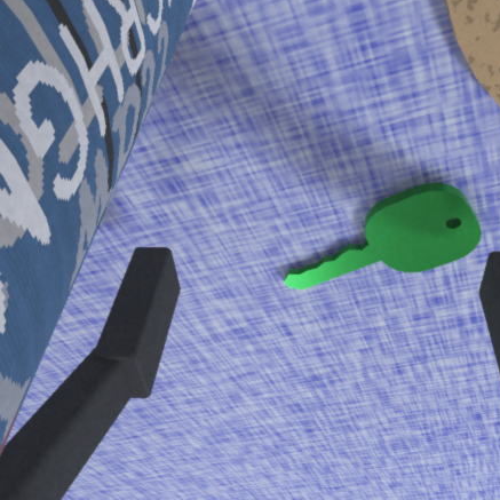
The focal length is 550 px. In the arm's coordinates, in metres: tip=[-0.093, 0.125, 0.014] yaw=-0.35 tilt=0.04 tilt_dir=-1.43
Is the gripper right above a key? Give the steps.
Key: pixel (404, 236)
Spot straight below the gripper: (328, 225)
Offset right in the image ~ 0.021 m
Offset up in the image ~ -0.001 m
Image right, in the arm's axes = (cos(yaw), sin(yaw)) = (cos(-0.35), sin(-0.35)) = (0.939, -0.343)
Image up, in the arm's axes = (-sin(yaw), cos(yaw)) = (0.343, 0.939)
Move = offset right * image right + offset up * image up = 0.021 * (0.939, -0.343) + (-0.001) * (0.343, 0.939) = (0.019, -0.008) m
Goal = tip + move = (-0.093, 0.125) + (0.019, -0.008) = (-0.074, 0.117) m
Length of the move = sqrt(0.019**2 + (-0.008)**2) = 0.021 m
Lined up (within 0.02 m)? 0.021 >= 0.02, so no
